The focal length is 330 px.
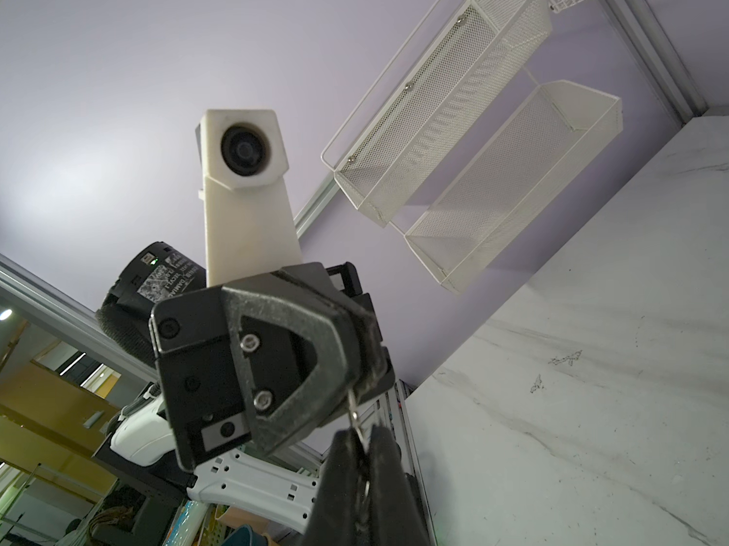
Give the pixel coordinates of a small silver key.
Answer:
(354, 414)

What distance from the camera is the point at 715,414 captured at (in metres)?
0.328

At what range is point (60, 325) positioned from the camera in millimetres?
637

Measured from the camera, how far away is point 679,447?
0.335m

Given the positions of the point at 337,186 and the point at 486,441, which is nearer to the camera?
the point at 486,441

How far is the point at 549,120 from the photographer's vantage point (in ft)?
1.772

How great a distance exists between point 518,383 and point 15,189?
2.965ft

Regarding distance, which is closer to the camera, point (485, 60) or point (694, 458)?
point (694, 458)

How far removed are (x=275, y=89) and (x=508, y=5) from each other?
0.354 metres

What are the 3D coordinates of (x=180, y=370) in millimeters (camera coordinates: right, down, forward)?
(-78, 38, 139)

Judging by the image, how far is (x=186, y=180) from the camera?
568mm

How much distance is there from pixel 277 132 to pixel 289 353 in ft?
0.318

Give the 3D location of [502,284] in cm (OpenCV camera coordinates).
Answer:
(28.1, 2.1, 67.3)

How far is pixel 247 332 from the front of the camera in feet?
0.424

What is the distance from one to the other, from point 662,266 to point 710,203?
103 mm

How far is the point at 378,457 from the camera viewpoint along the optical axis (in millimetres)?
80

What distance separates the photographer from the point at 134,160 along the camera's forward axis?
552mm
